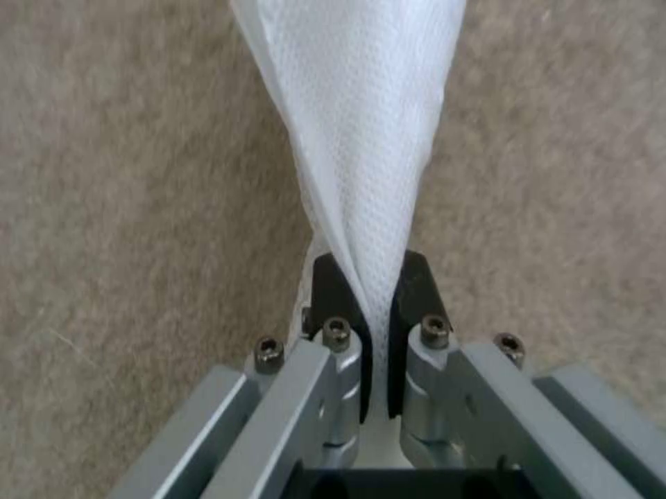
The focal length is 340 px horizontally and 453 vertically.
**Question:** which one closer to camera, point <75, 474> or point <475, 89>?
a) point <475, 89>
b) point <75, 474>
**Answer:** b

**Question:** which one closer to camera, point <630, 55> or point <207, 306>?
a) point <207, 306>
b) point <630, 55>
**Answer:** a

**Question:** How far back from the lens is point <540, 335>?
a) 3.6cm
b) 14.1cm
c) 7.1cm
d) 27.7cm
**Answer:** b

**Question:** How far does point <256, 221> lie from the point of view of this shot?
a) 22.1cm
b) 34.5cm
c) 54.0cm
d) 14.1cm
**Answer:** d

